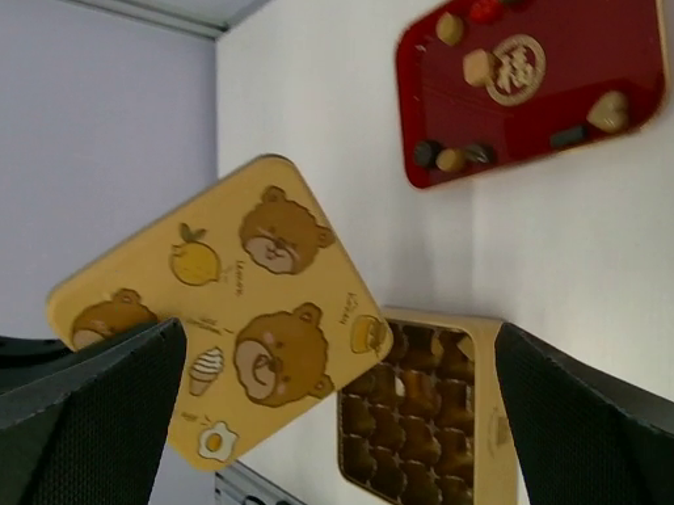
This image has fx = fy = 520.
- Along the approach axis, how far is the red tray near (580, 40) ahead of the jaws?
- 11.7 inches.
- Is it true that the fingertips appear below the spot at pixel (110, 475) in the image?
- No.
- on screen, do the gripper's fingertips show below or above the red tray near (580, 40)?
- Below.
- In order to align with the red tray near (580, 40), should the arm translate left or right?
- Right.
